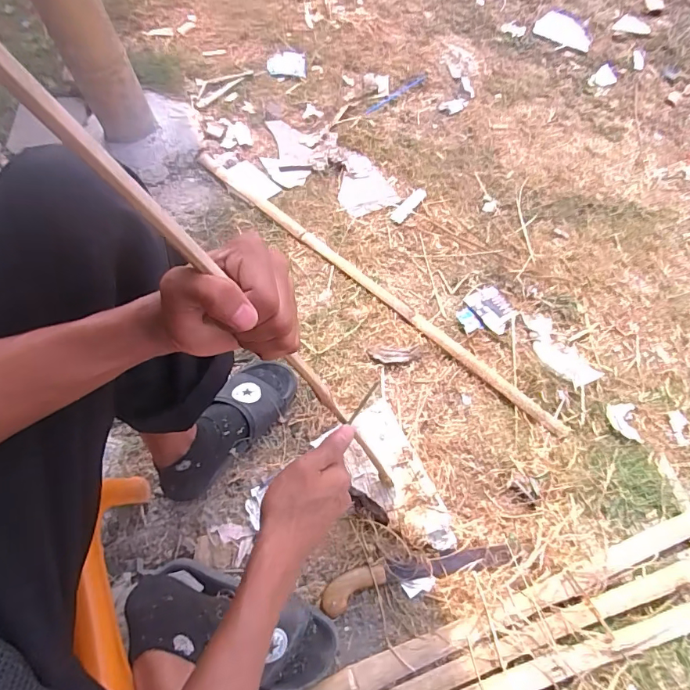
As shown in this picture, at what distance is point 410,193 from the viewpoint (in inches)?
38.85

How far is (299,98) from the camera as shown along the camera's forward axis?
1.14 metres

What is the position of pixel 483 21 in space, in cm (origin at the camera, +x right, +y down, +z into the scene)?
(41.7, -97.7, 133.8)

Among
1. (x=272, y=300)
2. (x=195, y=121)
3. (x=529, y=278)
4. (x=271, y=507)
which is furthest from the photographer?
(x=195, y=121)

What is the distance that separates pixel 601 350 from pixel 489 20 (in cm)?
111.1

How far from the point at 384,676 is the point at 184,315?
57.0cm

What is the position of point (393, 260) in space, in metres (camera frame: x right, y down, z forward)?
(0.098, -0.172, 0.904)

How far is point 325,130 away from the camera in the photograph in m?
1.06

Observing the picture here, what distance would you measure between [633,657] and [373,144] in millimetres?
1070

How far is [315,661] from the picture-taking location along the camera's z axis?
1.858 ft

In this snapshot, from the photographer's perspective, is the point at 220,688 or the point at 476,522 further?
the point at 476,522

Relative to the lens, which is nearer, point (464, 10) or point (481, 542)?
point (481, 542)

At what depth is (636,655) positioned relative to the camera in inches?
24.04

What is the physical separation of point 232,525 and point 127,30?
1.34 meters

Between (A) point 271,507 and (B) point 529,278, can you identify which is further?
(B) point 529,278

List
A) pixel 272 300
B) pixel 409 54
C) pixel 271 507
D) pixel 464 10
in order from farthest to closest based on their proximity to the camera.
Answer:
pixel 464 10 > pixel 409 54 > pixel 271 507 > pixel 272 300

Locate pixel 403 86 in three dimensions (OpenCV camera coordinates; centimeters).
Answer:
(15.4, -68.3, 117.0)

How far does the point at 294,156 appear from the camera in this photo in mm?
1031

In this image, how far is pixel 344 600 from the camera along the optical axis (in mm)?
606

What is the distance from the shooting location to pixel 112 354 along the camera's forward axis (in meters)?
0.29

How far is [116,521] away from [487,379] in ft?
2.09

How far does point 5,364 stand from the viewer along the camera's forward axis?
27.3 centimetres

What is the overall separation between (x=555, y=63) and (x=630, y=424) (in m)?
1.05
